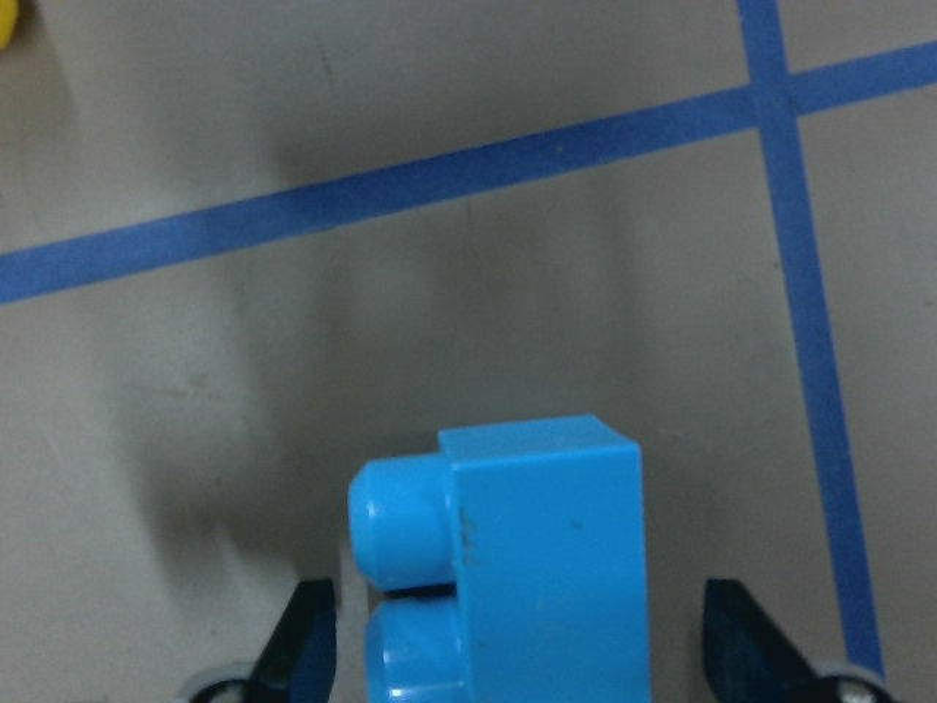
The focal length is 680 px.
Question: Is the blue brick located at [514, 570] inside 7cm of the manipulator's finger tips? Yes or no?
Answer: yes

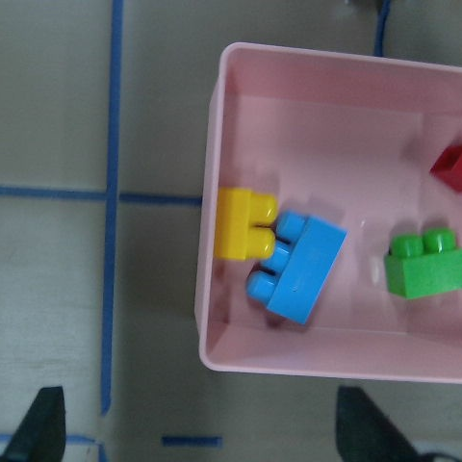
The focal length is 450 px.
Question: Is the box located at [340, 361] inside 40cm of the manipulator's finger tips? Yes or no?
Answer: yes

